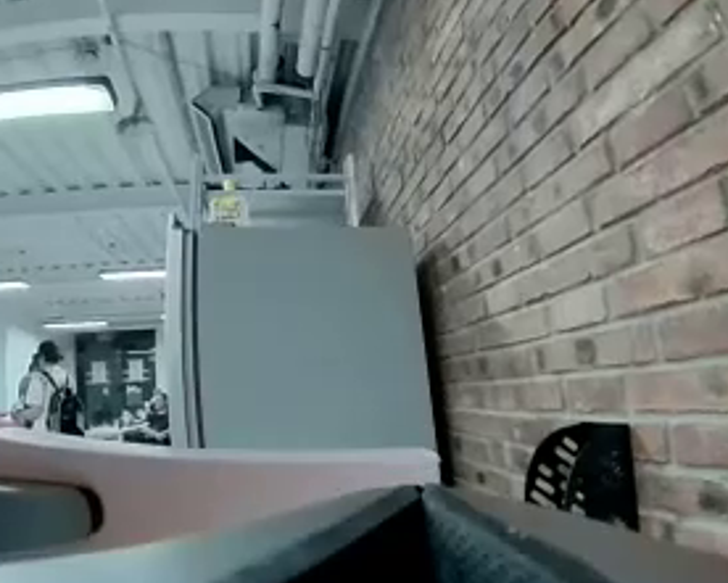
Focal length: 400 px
[request] Where along the depth axis is the surface at (502, 170), counting from the camera? Roughly is fine.
[reply] 0.7 m
[request] Is the file holder at (584, 473) nearer to the camera than the surface at (357, 125), or the other way round?
[reply] the file holder at (584, 473)
[request] Say which is more distant from the camera: the surface at (581, 43) or the surface at (138, 230).
[reply] the surface at (138, 230)
[request] distance camera the surface at (188, 106)
Roughly is fine.
[reply] 2.3 m
[request] delta depth the surface at (101, 175) vs the surface at (515, 394)? Roughly is fine.
[reply] 2.3 m
